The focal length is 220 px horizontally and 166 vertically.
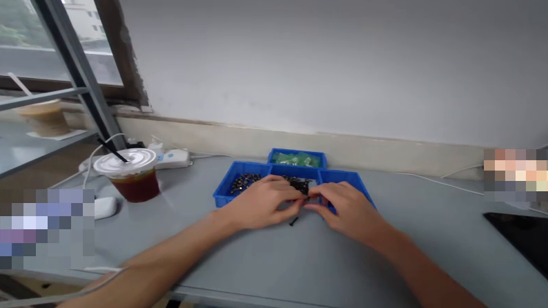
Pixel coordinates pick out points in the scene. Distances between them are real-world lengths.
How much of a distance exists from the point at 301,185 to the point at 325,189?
0.206m

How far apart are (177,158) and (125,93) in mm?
274

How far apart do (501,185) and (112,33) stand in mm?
1025

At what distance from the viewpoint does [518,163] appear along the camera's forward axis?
1.669ft

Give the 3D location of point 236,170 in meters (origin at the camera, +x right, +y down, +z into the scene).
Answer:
(-0.091, 0.050, 0.551)

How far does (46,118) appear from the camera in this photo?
1.850 ft

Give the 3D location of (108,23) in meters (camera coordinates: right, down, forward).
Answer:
(-0.361, -0.378, 0.452)

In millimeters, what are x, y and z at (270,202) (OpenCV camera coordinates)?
(-4, 97, 347)

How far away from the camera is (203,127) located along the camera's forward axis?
23.70 inches

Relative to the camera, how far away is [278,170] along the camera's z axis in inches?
21.35

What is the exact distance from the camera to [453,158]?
1.862 feet

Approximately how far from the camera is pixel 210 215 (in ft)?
1.171

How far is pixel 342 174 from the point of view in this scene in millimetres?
522

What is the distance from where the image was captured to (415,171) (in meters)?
0.602

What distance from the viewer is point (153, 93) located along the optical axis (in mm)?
562

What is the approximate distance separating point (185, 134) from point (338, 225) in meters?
0.523

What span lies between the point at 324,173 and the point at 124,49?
602 millimetres

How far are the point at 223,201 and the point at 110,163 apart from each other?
0.230m
